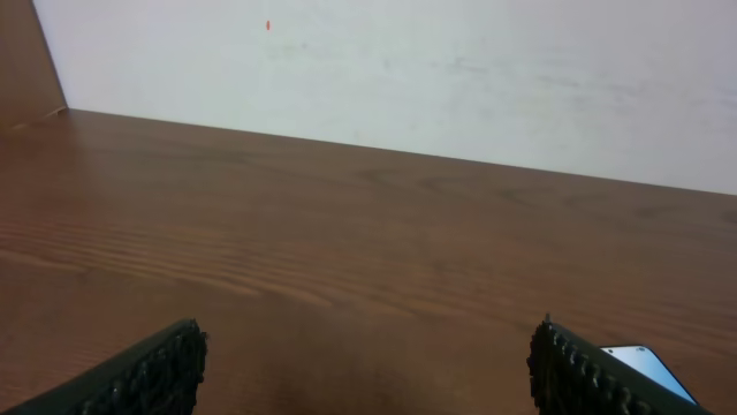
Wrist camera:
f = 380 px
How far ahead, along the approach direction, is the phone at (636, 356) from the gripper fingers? 0.143 m
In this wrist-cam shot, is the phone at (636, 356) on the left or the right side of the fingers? Right
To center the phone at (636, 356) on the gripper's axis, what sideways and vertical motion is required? 0.212 m right, 0.165 m down
